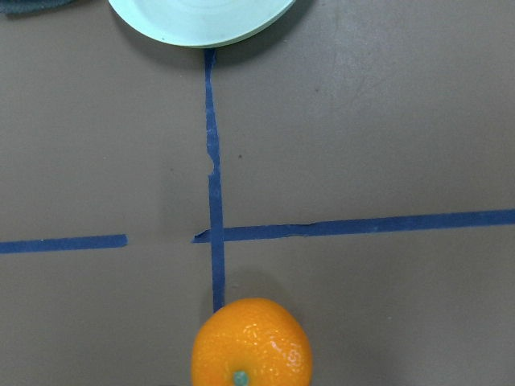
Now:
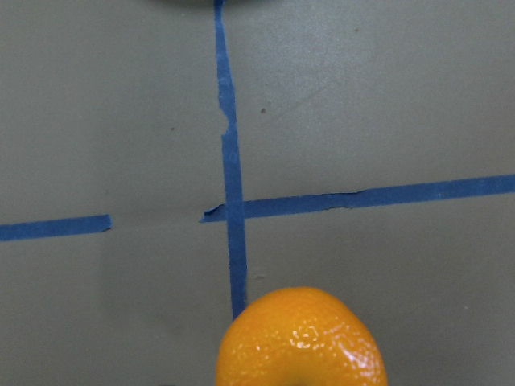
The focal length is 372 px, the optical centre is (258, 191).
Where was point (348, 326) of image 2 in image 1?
[279, 331]
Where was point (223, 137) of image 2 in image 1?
[209, 177]
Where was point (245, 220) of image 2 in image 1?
[224, 243]
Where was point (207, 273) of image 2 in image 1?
[195, 282]
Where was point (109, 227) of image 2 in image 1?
[126, 243]
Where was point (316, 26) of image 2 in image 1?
[285, 87]
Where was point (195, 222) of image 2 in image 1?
[188, 242]
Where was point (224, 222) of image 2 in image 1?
[209, 243]
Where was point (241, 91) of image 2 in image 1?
[224, 140]
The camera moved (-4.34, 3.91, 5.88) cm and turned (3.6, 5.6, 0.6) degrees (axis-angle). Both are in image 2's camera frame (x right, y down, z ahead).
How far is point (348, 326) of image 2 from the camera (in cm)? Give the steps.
Match in image 1: (279, 331)
Lens distortion: small
Without the rotation = (279, 331) rotated by (-3.6, -5.6, -0.6) degrees = (244, 358)
Parallax in x = 244 - 348 = -104 px
Pixels from centre = 244 - 258 = -14 px
Depth = (focal length × move right - pixels from centre × move ahead) / parallax = (372 × (-4.34) - (-14) × 5.88) / (-104) = (-1614.48 - (-82.32)) / (-104) = -1532.16 / (-104) = 14.7 cm
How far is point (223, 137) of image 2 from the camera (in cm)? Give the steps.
Match in image 1: (209, 177)
Lens distortion: small
Without the rotation = (209, 177) rotated by (-3.6, -5.6, -0.6) degrees = (171, 201)
Parallax in y = 201 - 137 = 64 px
Pixels from centre = 201 - 191 = 10 px
Depth = (focal length × move down - pixels from centre × move ahead) / parallax = (372 × 3.91 - 10 × 5.88) / 64 = (1454.52 - 58.8) / 64 = 1395.72 / 64 = 21.8 cm
